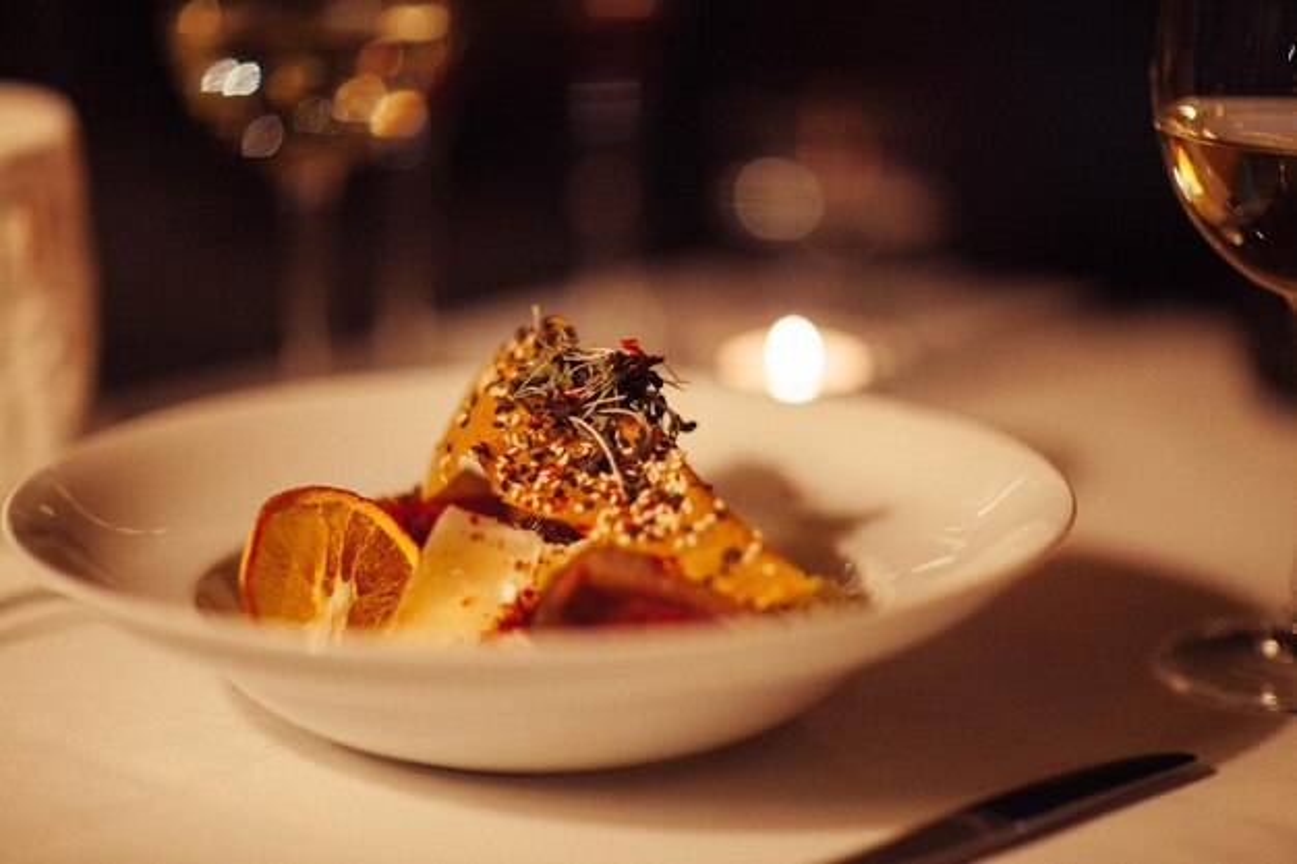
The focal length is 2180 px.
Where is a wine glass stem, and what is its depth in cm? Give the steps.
Position in the image: (307, 270)
Endpoints: (303, 373), (311, 173)
Size in the image = sqrt((311 - 303)**2 + (373 - 173)**2) = 200 px
Real size ~ 7.4 cm
Distance = focal length * real size / size in the image = 2180 * 7.4 / 200 = 80.7 cm
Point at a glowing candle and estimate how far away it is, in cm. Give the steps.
Position in the image: (796, 361)
Endpoints: (717, 359), (875, 365)
Size in the image = sqrt((875 - 717)**2 + (365 - 359)**2) = 158 px
Real size ~ 5.5 cm
Distance = focal length * real size / size in the image = 2180 * 5.5 / 158 = 75.9 cm
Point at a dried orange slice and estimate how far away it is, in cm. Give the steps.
Position in the image: (324, 560)
Endpoints: (239, 564), (417, 560)
Size in the image = sqrt((417 - 239)**2 + (564 - 560)**2) = 178 px
Real size ~ 4.1 cm
Distance = focal length * real size / size in the image = 2180 * 4.1 / 178 = 50.2 cm
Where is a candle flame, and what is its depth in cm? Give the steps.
Position in the image: (794, 361)
Endpoints: (792, 315), (796, 402)
Size in the image = sqrt((796 - 792)**2 + (402 - 315)**2) = 87 px
Real size ~ 3.0 cm
Distance = focal length * real size / size in the image = 2180 * 3.0 / 87 = 75.2 cm
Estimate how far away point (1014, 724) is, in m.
0.501
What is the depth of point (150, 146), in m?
0.854
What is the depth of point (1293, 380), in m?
0.715
